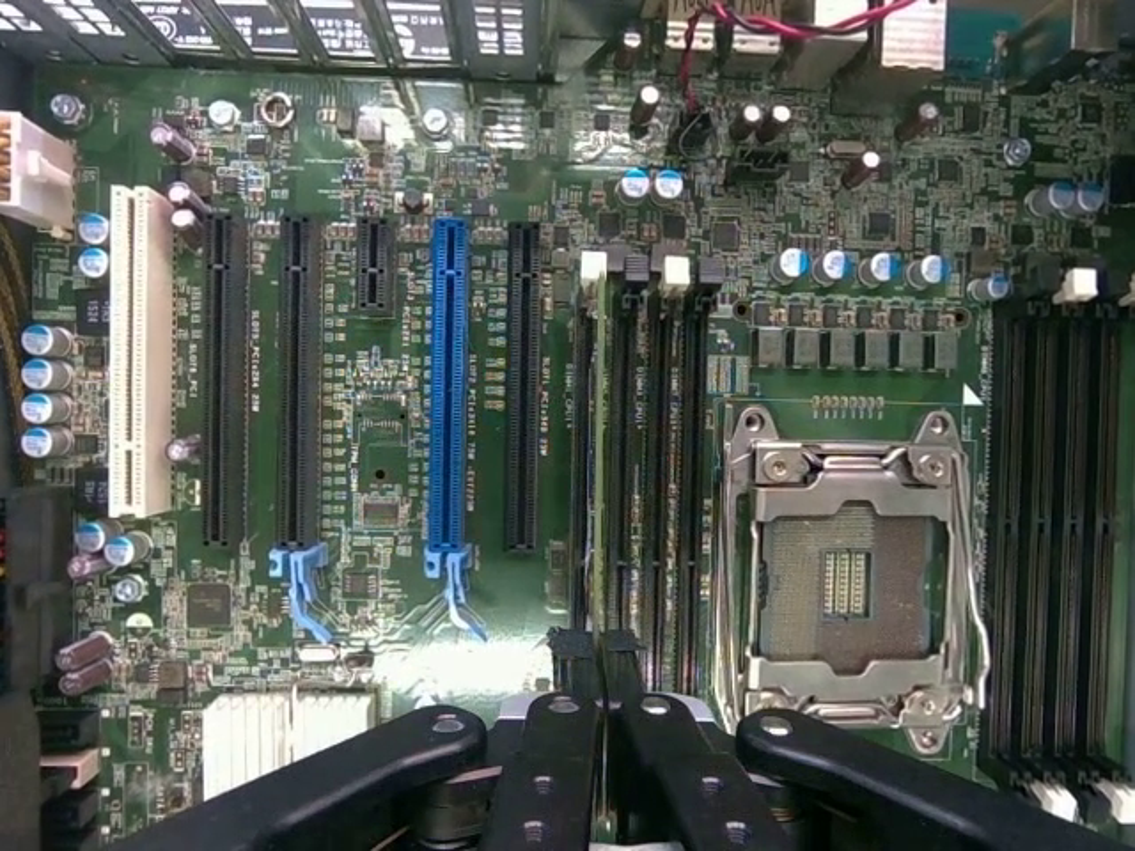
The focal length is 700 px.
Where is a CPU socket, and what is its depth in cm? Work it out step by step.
Location: (848, 624)
Endpoints: (716, 574), (976, 584)
Apparent span = √((976 − 716)² + (584 − 574)²) = 260 px
True span ≈ 7.8 cm
Distance = focal length × true span ÷ apparent span = 700 × 7.8 ÷ 260 = 21.0 cm
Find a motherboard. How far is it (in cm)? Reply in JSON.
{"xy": [438, 373], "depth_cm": 19.6}
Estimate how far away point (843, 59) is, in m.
0.185
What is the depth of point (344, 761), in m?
0.090
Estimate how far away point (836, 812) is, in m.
0.092
